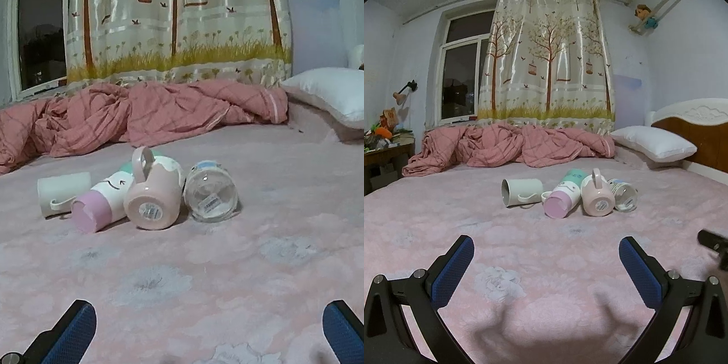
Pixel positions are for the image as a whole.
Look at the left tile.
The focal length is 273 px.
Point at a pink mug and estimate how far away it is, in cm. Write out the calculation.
Pixel: (151, 196)
Endpoints: (131, 185), (182, 196)
Size in the image = √((182 - 131)² + (196 - 185)²) = 52 px
Physical size ≈ 7.6 cm
Distance from the camera = focal length × physical size / size in the image = 273 × 7.6 / 52 = 39.9 cm
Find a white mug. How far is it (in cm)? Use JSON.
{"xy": [61, 192], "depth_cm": 46.3}
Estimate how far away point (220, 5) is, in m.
1.035
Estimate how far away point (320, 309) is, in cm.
21.9
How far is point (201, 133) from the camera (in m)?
1.088
